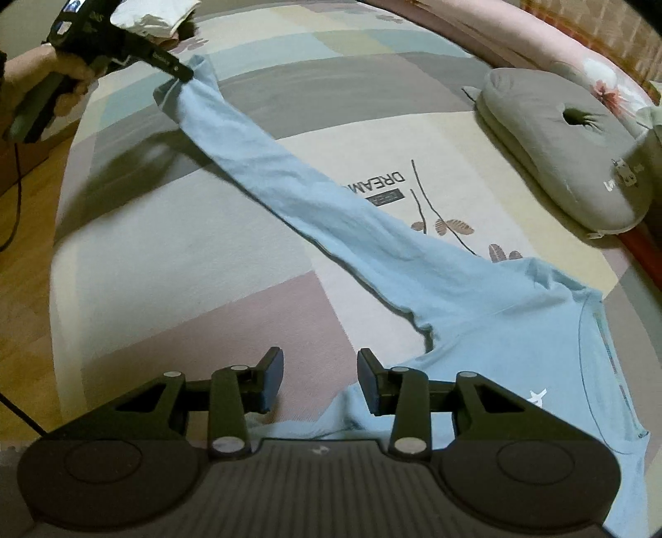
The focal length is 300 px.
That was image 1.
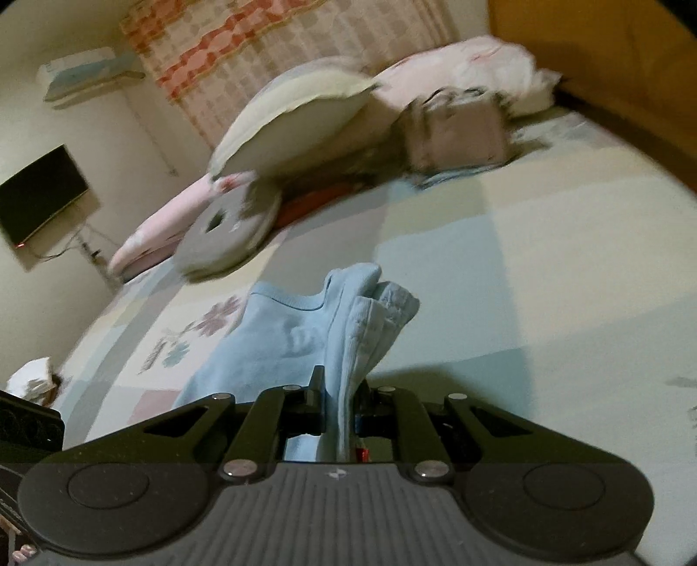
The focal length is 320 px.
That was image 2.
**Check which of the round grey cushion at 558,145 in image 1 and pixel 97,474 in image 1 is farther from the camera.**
the round grey cushion at 558,145 in image 1

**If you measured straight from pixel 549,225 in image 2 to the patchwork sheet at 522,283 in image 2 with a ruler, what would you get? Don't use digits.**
one hundred eight millimetres

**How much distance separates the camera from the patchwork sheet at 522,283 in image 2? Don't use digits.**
two hundred eighty-seven millimetres

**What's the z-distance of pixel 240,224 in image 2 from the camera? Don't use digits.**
seven hundred thirteen millimetres

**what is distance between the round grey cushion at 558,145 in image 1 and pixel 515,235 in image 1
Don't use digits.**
one hundred forty-four millimetres

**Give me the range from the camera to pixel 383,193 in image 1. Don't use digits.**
three hundred five millimetres

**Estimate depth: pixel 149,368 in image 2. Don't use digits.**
five hundred sixty-three millimetres

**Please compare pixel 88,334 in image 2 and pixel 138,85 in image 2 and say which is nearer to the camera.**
pixel 88,334 in image 2

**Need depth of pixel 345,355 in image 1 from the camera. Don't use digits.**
two hundred thirty-five millimetres

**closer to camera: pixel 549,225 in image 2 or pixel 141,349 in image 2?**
pixel 549,225 in image 2

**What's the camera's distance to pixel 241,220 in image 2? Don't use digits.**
seven hundred eighteen millimetres

